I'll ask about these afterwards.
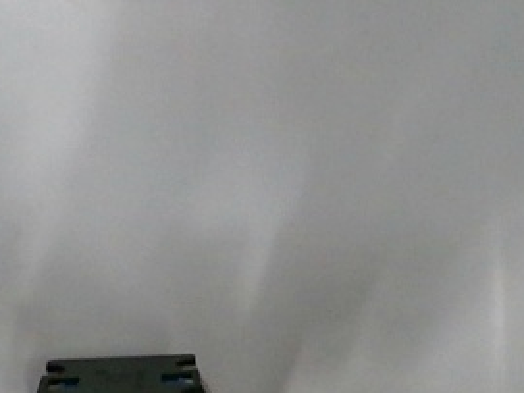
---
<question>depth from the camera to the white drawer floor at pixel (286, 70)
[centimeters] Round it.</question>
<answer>16</answer>
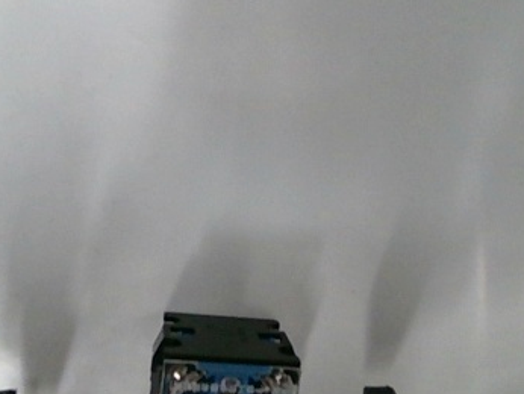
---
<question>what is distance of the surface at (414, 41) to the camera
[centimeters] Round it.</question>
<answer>16</answer>
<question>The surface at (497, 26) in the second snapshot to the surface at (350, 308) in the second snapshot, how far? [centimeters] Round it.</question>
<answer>9</answer>
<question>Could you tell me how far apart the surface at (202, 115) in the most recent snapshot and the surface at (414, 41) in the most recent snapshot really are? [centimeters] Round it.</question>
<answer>6</answer>
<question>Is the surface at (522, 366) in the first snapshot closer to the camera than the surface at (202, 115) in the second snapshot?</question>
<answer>No.</answer>
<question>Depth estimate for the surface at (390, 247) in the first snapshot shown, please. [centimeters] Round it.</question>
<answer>18</answer>
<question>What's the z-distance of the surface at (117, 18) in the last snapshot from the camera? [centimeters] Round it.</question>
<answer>15</answer>
